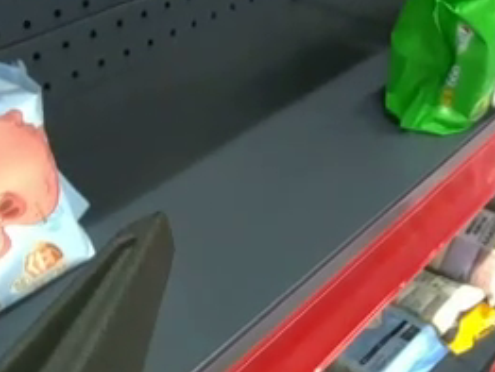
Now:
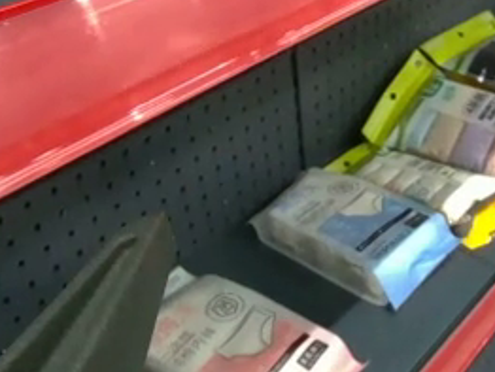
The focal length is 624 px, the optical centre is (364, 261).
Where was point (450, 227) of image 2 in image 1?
[439, 336]
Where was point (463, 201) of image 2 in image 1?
[450, 313]
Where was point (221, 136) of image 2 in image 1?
hidden
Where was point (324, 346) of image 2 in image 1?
out of view
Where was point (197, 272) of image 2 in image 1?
out of view
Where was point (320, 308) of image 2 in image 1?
out of view
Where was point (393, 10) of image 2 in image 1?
hidden
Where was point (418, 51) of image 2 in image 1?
hidden
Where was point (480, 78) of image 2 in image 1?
hidden
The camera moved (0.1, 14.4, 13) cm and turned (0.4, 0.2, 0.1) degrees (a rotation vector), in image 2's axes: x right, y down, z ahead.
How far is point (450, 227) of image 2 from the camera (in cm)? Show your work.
Match in image 1: (439, 336)
Lens distortion: small
With the camera's turn undone = (439, 336) rotated by (-0.4, -0.2, -0.1) degrees = (437, 340)
Shift in y = 340 - 227 = 113 px
Pixels from centre = 340 - 261 = 79 px
Depth = (focal length * move down - pixels from centre * move ahead) / shift = (624 * 14.4 - 79 * 13) / 113 = (8985.6 - 1027) / 113 = 7958.6 / 113 = 70.4 cm
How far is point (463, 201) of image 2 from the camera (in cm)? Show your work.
Match in image 1: (450, 313)
Lens distortion: small
With the camera's turn undone = (450, 313) rotated by (-0.4, -0.2, -0.1) degrees = (448, 317)
Shift in y = 317 - 201 = 116 px
Pixels from centre = 317 - 261 = 56 px
Depth = (focal length * move down - pixels from centre * move ahead) / shift = (624 * 14.4 - 56 * 13) / 116 = (8985.6 - 728) / 116 = 8257.6 / 116 = 71.2 cm
